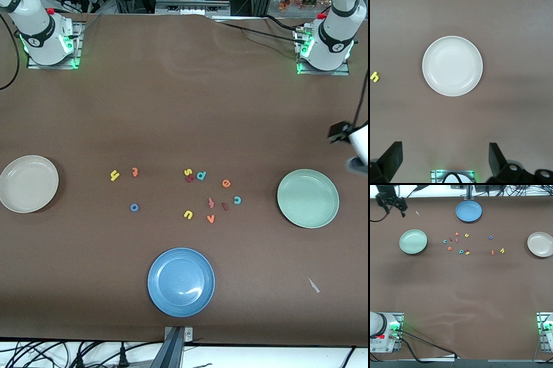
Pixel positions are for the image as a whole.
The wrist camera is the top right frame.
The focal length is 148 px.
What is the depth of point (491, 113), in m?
0.565
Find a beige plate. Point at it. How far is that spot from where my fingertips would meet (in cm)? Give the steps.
Where the fingertips would meet: pixel (447, 145), depth: about 16.4 cm
Beige plate: pixel (452, 66), depth: about 50.3 cm
Forward = object depth - fingertip depth = 50.3 - 16.4 = 33.9 cm
Right of the fingertips: about -0.5 cm
Down from the fingertips: about -14.8 cm
Distance = sqrt(forward^2 + right^2 + down^2) = sqrt(33.9^2 + (-0.5)^2 + (-14.8)^2) = 37.0 cm
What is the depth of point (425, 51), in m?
0.468
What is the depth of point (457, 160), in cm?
64.0
